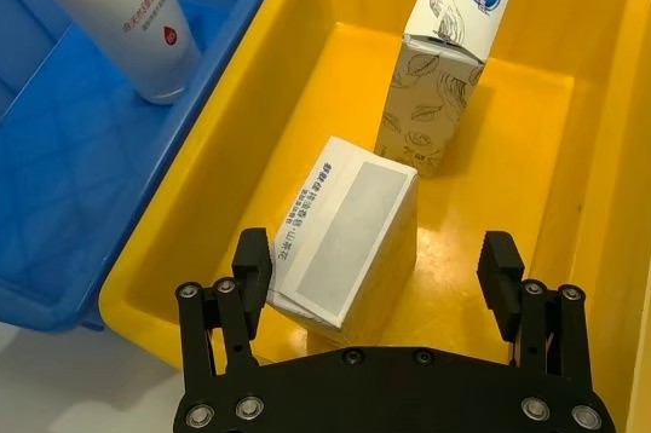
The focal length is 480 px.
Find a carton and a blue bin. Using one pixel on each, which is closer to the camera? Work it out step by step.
Carton: pixel (457, 13), depth ≈ 17.2 cm
Blue bin: pixel (65, 156), depth ≈ 29.1 cm
Depths: 17.2 < 29.1
Closer to the camera: carton
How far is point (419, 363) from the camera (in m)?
0.117
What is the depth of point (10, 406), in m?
0.232
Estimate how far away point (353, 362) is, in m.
0.118
